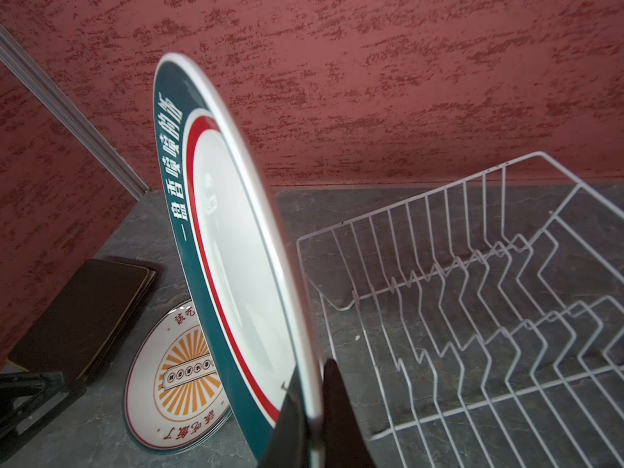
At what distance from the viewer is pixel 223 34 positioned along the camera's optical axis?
1.318 ft

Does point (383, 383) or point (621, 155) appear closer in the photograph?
point (383, 383)

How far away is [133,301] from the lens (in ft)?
1.621

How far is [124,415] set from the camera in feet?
1.200

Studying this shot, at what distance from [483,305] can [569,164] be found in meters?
0.290

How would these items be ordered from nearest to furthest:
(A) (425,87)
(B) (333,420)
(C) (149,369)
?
(B) (333,420) → (A) (425,87) → (C) (149,369)

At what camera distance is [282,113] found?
48.3 centimetres

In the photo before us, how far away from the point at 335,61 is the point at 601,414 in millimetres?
499

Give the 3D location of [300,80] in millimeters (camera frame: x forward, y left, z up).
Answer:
(429, 20, 238)

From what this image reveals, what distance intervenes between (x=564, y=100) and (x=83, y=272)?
0.905m

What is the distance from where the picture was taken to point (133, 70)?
49.4cm

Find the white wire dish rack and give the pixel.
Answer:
(509,284)

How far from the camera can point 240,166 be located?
6.8cm

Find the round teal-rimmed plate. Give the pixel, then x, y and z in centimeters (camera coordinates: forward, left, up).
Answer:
(233,243), at (15.5, 4.6, -0.5)

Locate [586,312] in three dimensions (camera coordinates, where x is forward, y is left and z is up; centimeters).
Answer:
(31.6, -32.8, -8.8)

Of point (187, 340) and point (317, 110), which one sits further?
point (317, 110)

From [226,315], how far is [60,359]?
47.2 centimetres

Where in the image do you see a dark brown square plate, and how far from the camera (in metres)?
(91, 308), 0.506 metres

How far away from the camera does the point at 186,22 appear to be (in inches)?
15.77

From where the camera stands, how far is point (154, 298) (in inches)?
20.44
